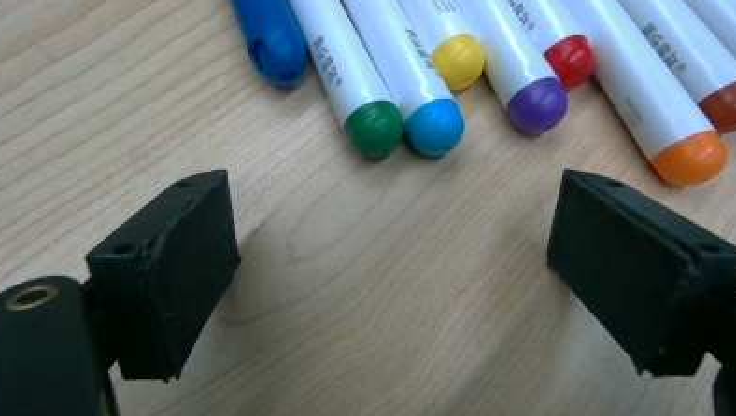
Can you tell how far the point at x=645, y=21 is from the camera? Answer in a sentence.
The camera sees the point at x=645, y=21 at a depth of 12.0 cm.
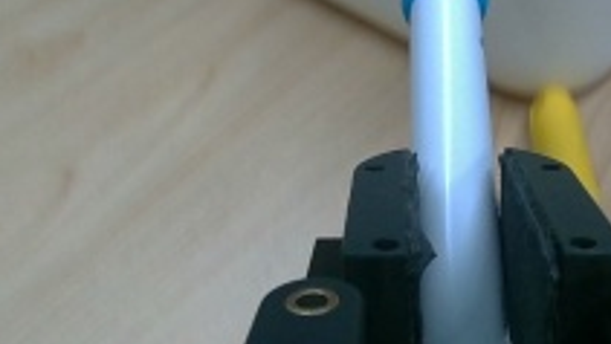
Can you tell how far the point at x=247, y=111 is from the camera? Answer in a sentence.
The camera sees the point at x=247, y=111 at a depth of 23.7 cm.
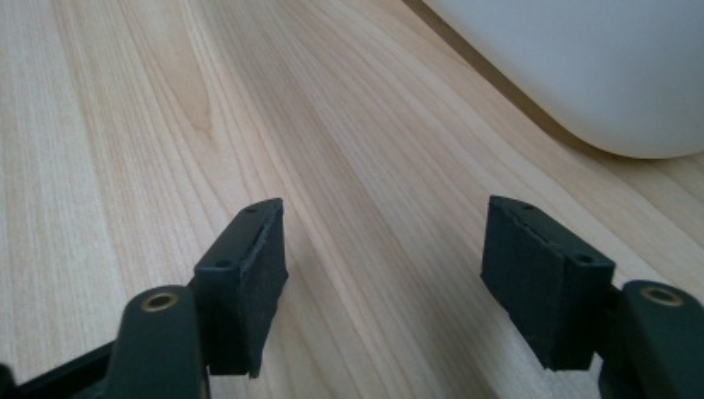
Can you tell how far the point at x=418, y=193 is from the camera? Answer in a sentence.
The camera sees the point at x=418, y=193 at a depth of 12.1 cm.
